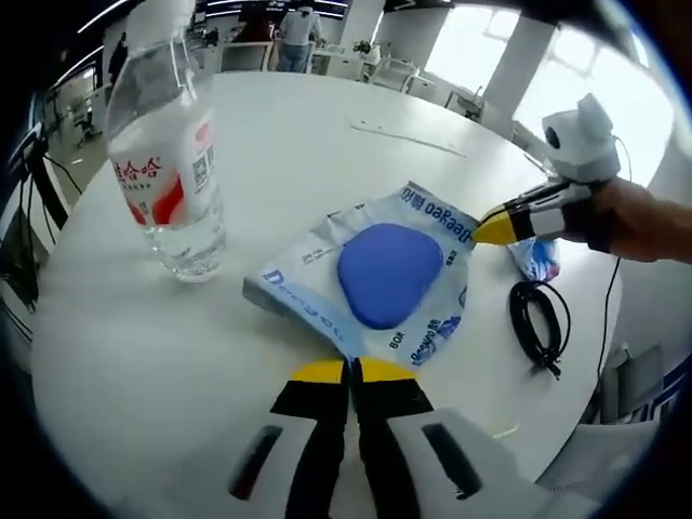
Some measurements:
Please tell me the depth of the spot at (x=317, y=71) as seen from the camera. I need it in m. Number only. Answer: 2.284
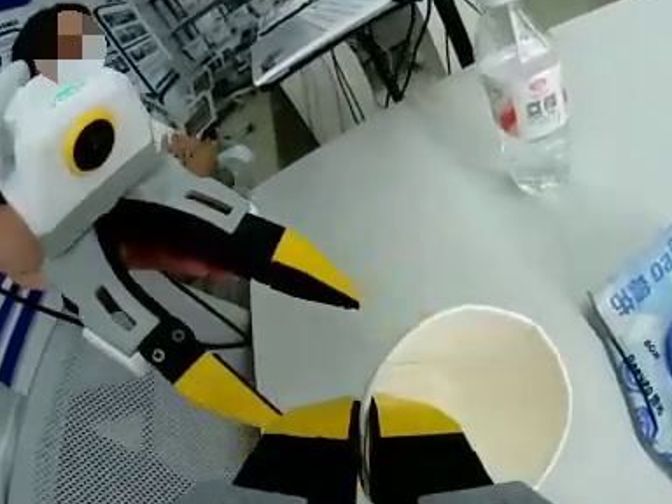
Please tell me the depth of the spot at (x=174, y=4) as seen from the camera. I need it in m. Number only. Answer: 3.813
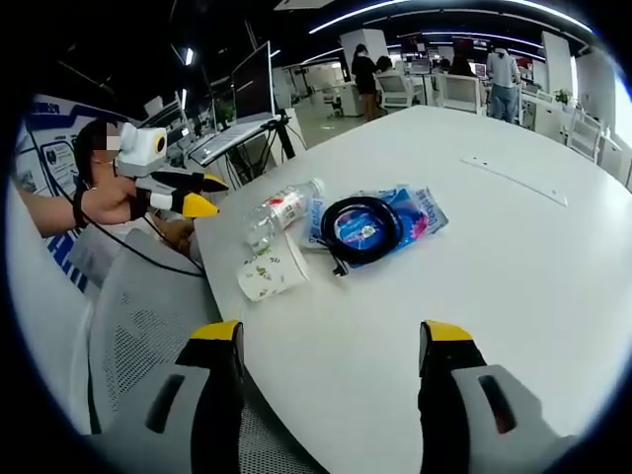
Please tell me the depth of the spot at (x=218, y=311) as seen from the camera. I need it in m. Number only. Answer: 0.296
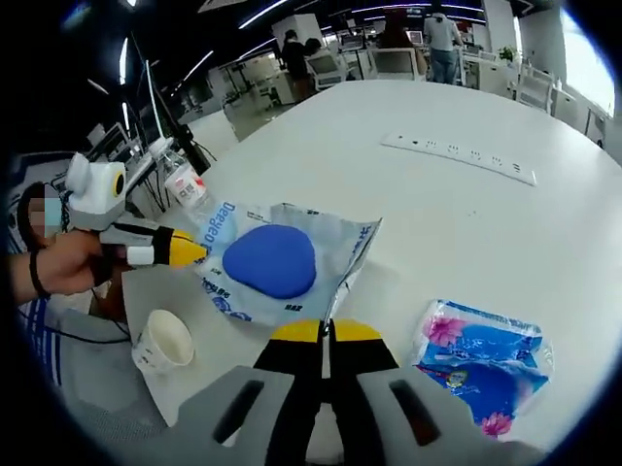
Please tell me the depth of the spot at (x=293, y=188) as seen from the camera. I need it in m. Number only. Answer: 0.321
